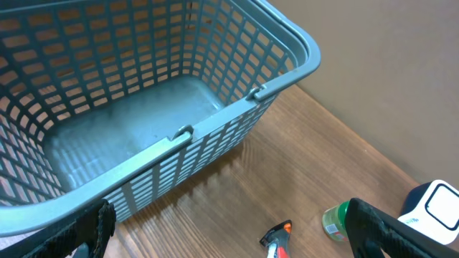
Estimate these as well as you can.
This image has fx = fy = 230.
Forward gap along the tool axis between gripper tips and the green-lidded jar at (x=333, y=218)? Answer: Around 0.260 metres
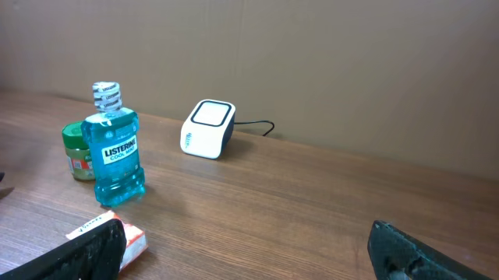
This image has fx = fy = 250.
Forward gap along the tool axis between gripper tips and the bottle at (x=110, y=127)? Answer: Around 0.228 metres
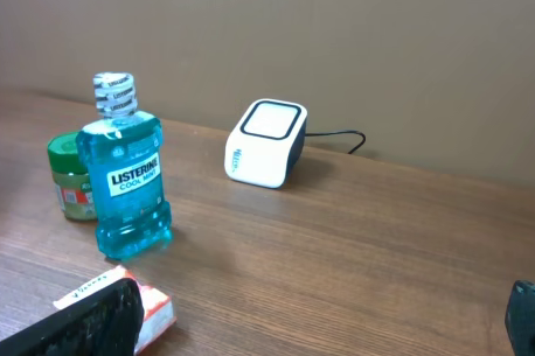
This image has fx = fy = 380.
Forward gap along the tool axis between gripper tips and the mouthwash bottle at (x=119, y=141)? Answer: Around 0.228 metres
